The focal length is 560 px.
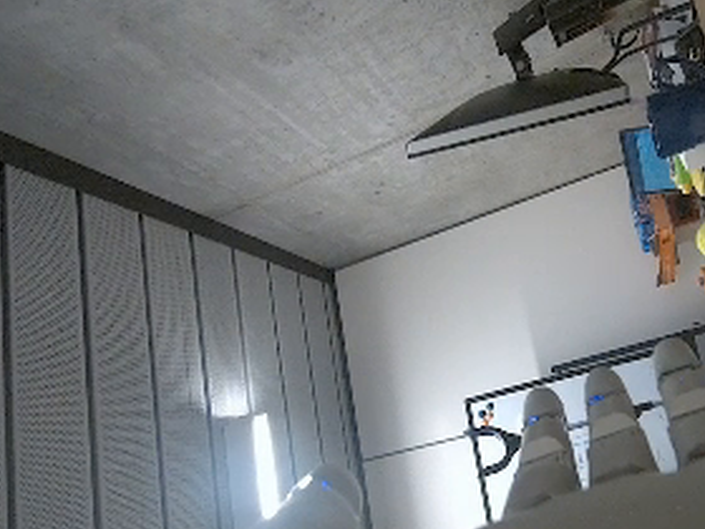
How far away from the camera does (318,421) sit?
239.5 cm

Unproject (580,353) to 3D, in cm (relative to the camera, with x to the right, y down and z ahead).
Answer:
(95.2, 33.8, 215.9)

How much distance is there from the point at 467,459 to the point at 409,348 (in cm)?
53.9

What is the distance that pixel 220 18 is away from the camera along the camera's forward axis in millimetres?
1423

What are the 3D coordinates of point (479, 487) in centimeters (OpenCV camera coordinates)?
(54.2, 86.8, 222.6)

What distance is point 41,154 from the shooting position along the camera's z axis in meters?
1.79

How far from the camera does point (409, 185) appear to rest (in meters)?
2.21

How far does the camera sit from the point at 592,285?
2207 millimetres

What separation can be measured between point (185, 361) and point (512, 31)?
139.9 cm

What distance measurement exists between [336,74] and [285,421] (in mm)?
1220

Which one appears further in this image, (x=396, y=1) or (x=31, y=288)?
(x=31, y=288)

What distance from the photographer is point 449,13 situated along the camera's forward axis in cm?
144.8

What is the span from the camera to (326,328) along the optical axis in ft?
8.68

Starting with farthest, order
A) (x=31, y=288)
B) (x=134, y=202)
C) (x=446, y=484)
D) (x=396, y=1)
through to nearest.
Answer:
(x=446, y=484) > (x=134, y=202) > (x=31, y=288) > (x=396, y=1)

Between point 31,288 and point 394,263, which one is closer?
point 31,288

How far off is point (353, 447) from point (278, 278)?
773 mm

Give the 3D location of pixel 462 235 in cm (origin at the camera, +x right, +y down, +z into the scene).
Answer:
(52.4, -12.0, 256.7)

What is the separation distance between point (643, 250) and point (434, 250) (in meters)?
0.94

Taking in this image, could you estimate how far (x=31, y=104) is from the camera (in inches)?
63.81

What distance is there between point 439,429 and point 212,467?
963 mm

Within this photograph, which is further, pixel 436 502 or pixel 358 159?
pixel 436 502

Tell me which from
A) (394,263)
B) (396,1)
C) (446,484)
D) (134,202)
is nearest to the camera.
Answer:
(396,1)

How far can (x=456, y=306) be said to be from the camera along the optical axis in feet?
8.17
